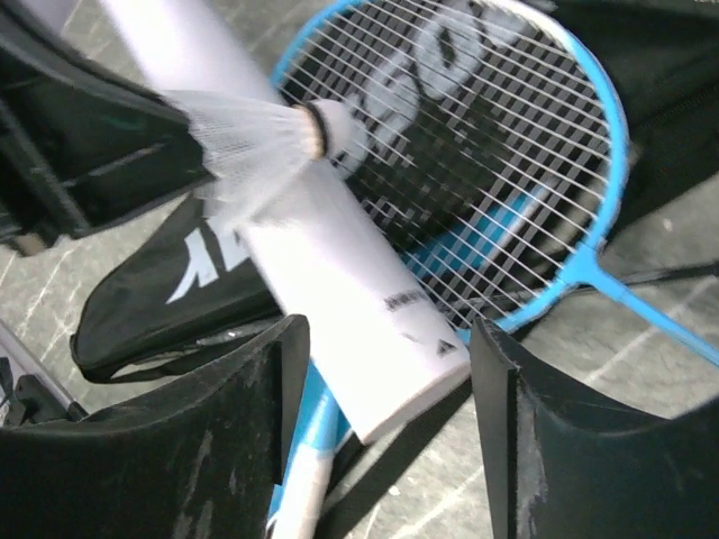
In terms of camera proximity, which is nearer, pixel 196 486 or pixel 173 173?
pixel 196 486

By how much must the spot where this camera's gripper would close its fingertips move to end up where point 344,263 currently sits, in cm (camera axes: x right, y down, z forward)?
(-1.6, -2.1, 6.6)

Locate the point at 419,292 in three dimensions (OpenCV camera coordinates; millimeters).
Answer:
(28, 11, 224)

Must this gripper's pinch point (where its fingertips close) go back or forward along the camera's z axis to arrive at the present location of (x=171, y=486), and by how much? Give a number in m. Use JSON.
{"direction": "back", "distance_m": 0.081}

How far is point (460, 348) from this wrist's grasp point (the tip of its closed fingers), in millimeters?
73

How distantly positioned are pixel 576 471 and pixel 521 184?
0.219 metres

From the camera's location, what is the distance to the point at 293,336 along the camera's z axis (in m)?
0.140

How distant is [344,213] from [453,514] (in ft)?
0.633

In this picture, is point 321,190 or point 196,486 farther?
point 321,190

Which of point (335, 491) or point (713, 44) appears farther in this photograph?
point (335, 491)

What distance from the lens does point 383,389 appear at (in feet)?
0.662

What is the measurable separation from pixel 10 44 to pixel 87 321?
0.271 m

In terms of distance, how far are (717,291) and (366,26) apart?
26.0cm

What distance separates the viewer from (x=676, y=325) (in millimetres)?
210

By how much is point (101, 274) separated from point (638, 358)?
47.9 centimetres

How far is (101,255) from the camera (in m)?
0.508

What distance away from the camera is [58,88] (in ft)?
0.659

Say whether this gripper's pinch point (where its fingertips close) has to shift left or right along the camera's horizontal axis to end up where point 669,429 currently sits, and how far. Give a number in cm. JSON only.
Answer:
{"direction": "right", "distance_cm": 1.8}

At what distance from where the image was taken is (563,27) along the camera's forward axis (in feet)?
0.799

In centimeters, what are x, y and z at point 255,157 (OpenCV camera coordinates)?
(-4.2, -4.6, 20.7)

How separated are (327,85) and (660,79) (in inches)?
7.94

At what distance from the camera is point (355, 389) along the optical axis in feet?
0.680

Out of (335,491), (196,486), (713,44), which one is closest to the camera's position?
(196,486)

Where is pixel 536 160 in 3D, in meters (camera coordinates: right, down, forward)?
(0.094, -0.058, 0.249)

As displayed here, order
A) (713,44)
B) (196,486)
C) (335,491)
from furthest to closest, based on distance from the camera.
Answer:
(335,491) → (713,44) → (196,486)

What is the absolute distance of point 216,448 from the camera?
8.3 centimetres

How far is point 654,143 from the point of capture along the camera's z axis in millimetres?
229
